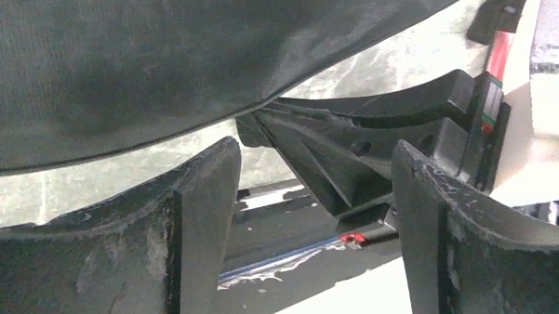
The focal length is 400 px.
Q1. How far left or right should I steer the arm to line up with the black cover at (100, 58)? In centimetres, please.
A1. left by 8.4

Q2. How far is the black cover at (100, 58) from me, looking through this camera? In centimetres, please. Number only.
A2. 15.5

